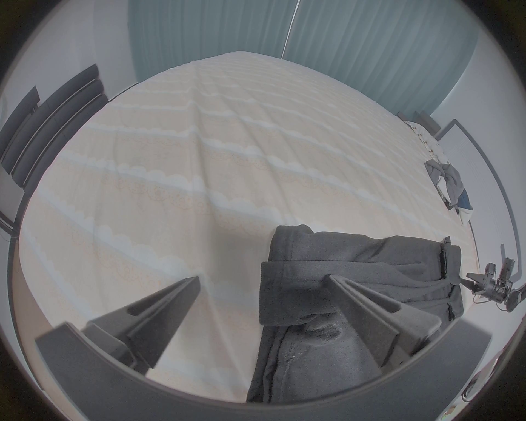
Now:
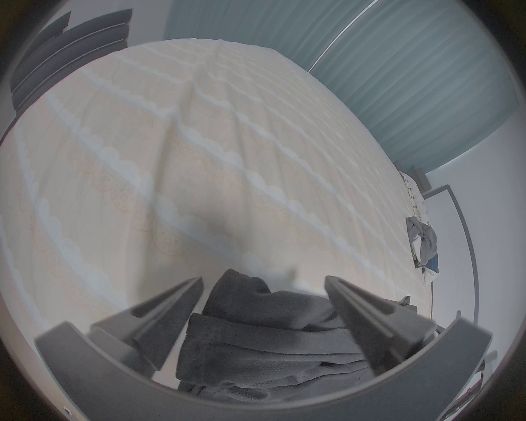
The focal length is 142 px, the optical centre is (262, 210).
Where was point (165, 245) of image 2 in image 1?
[225, 222]
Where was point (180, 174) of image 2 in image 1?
[219, 172]
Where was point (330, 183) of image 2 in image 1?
[337, 148]
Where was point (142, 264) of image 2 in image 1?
[211, 241]
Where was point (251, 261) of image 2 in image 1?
[293, 220]
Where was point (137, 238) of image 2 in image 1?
[202, 224]
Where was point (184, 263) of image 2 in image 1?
[243, 232]
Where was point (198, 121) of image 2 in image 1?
[214, 132]
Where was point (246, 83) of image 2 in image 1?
[235, 90]
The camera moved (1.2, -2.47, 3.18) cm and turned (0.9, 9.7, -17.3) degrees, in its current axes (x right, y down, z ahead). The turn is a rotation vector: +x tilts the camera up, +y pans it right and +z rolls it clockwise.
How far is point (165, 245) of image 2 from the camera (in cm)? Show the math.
Same point in image 1: (225, 222)
Lens distortion: too large to triangulate
Estimated depth ≈ 8.7 cm
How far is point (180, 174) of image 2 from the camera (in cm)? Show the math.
Same point in image 1: (219, 172)
Lens distortion: too large to triangulate
Estimated depth ≈ 10.8 cm
